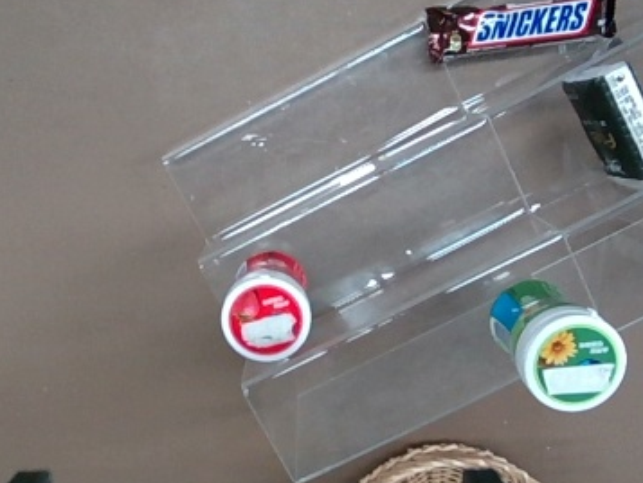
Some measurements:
What is the depth value of the spot at pixel (294, 128)? Use a full sentence.

Measured from the camera, the spot at pixel (294, 128) is 558 mm away.

Can you tell how far the spot at pixel (361, 67) is from the camera? Use a full sentence.

Looking through the camera, the spot at pixel (361, 67) is about 549 mm away.

Give me the depth of the spot at pixel (479, 345). Use a full sentence.

The range from the camera to the spot at pixel (479, 345) is 536 mm.

distance camera the spot at pixel (485, 370)
Use a full sentence.

The distance from the camera to the spot at pixel (485, 370) is 533 mm.

The spot at pixel (388, 101) is how far from the camera? Use a full sentence.

The range from the camera to the spot at pixel (388, 101) is 556 mm.

camera to the spot at pixel (622, 294) distance pls
Use a full sentence.

In this image, the depth of the spot at pixel (622, 294) is roughly 513 mm.

